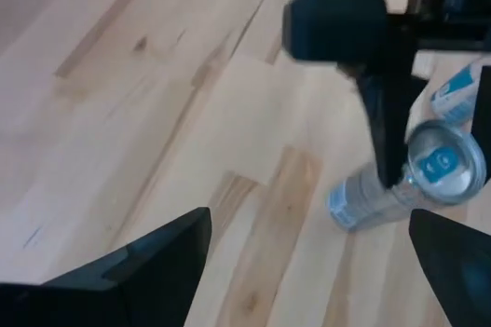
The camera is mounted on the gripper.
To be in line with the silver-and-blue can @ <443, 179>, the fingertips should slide three inches to the right.
